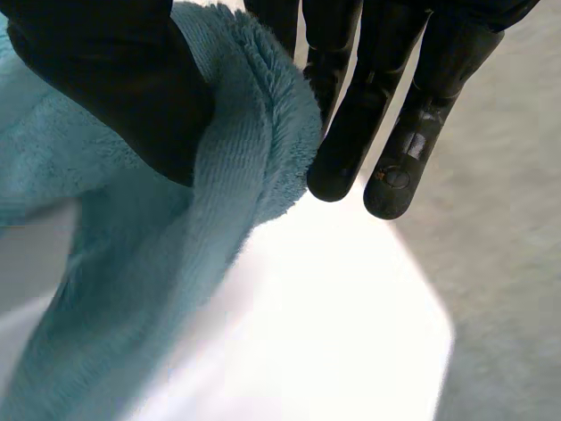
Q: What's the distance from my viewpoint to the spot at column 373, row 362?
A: Around 46.8 centimetres
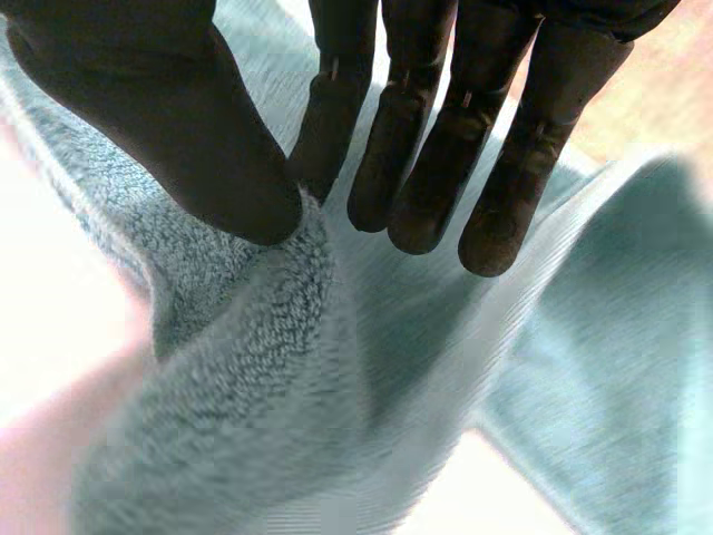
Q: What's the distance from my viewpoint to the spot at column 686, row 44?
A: Around 51.0 centimetres
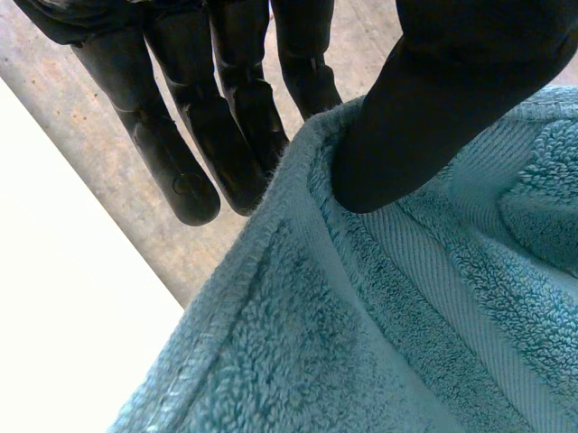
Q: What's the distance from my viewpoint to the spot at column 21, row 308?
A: Around 57.9 centimetres
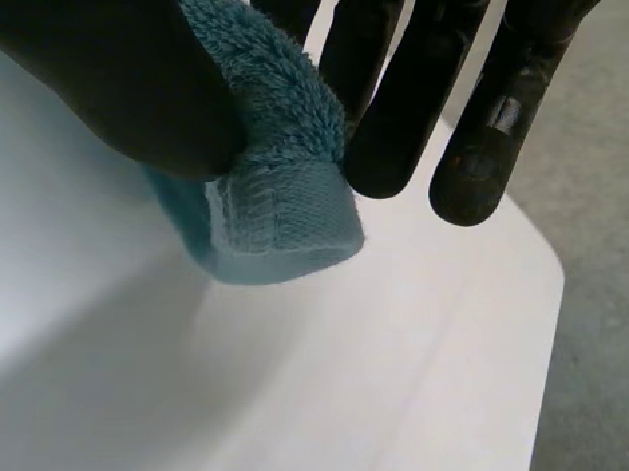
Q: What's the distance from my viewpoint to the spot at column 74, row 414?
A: Around 25.7 centimetres
